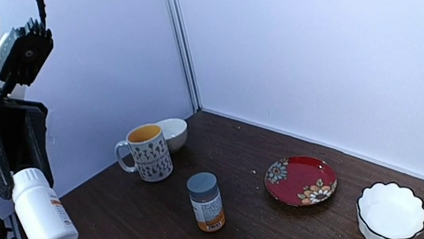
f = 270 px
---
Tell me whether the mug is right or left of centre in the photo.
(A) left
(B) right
(A)
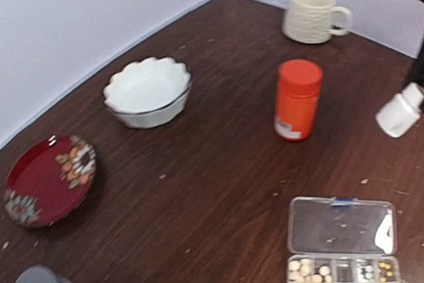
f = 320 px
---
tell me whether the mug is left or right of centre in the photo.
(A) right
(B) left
(A)
